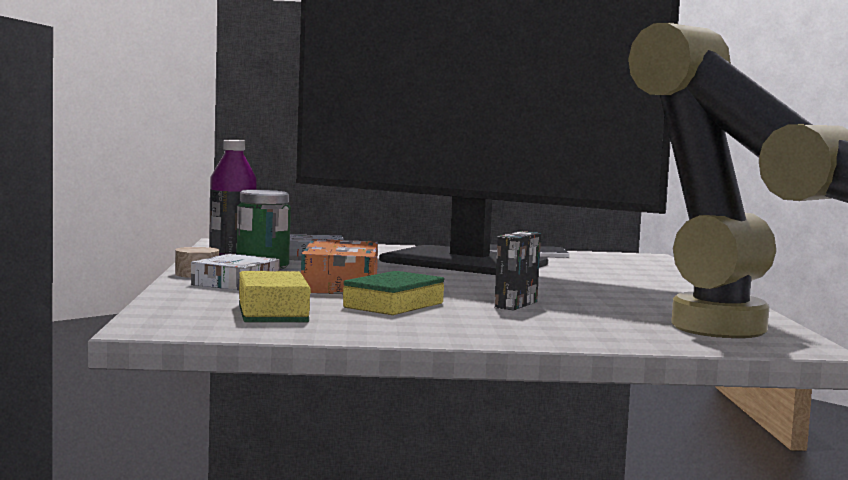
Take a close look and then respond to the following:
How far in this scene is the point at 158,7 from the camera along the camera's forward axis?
4.944 metres

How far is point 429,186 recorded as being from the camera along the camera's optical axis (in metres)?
1.772

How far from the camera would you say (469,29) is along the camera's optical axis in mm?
1719

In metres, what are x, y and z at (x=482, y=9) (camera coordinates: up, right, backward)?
(0.335, 0.085, -1.707)

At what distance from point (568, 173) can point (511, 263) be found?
1.096 ft

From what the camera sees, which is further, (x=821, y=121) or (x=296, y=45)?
(x=821, y=121)

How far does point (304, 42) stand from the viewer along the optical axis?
1.850m

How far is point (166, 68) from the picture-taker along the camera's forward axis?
500.6cm

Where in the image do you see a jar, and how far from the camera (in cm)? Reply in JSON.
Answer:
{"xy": [264, 225], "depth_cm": 159.0}

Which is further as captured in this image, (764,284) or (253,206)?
(764,284)

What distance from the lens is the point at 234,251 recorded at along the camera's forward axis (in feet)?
5.415

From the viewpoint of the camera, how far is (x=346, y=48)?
71.49 inches

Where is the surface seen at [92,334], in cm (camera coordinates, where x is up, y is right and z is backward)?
(-36.5, -128.1, -454.4)

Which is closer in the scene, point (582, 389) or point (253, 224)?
point (253, 224)

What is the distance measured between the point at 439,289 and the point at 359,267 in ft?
0.359

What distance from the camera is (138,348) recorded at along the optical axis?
1.138 metres

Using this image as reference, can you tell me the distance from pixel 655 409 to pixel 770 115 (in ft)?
8.674

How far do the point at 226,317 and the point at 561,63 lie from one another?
2.150 ft
